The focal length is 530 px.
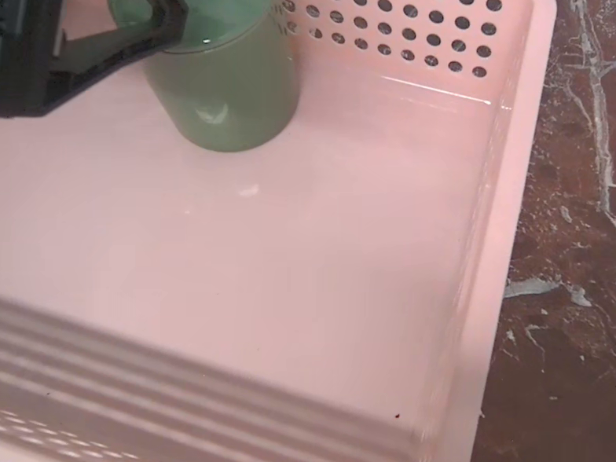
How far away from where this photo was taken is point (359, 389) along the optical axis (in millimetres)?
259

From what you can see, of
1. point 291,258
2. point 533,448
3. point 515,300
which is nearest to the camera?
point 533,448

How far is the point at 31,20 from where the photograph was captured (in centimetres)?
14.7

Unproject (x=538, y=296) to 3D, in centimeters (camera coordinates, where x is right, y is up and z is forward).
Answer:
(12.4, -3.3, 26.7)

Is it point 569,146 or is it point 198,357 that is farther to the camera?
point 569,146

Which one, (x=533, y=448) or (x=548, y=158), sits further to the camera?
(x=548, y=158)

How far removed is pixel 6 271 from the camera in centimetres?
31.4

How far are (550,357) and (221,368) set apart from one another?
165 mm

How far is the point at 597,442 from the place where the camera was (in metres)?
0.234

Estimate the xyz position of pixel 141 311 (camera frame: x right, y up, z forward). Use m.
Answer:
(-0.083, -0.039, 0.294)

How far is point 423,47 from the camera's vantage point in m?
0.305

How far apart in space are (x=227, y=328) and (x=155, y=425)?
0.052m

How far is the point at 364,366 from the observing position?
10.38 inches

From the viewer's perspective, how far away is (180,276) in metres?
0.299

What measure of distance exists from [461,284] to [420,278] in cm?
2.6

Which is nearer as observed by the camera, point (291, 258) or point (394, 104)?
point (291, 258)

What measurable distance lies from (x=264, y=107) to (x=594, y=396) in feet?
0.733

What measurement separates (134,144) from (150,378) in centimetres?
13.2

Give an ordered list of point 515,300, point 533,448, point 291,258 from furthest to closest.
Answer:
point 291,258
point 515,300
point 533,448

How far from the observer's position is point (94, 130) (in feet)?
1.134

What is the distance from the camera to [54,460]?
0.188 m

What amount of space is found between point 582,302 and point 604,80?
14.7cm

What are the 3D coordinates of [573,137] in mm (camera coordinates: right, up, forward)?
(164, 54, 303)
